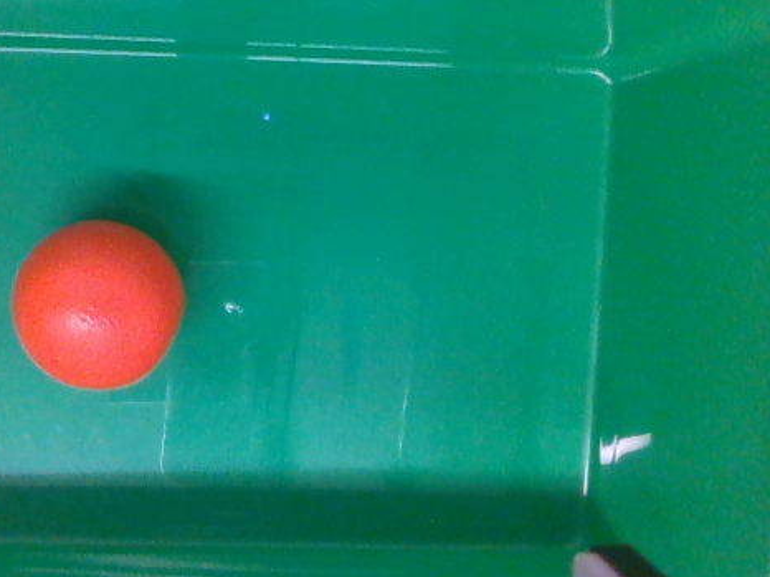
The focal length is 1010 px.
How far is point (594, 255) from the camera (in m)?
0.48
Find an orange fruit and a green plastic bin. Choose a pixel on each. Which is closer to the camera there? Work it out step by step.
Orange fruit: pixel (99, 295), depth ≈ 40.8 cm
Green plastic bin: pixel (451, 187), depth ≈ 47.4 cm
Comparison: 40.8 < 47.4
Answer: orange fruit
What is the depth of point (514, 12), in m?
0.39
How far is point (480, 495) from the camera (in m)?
0.49
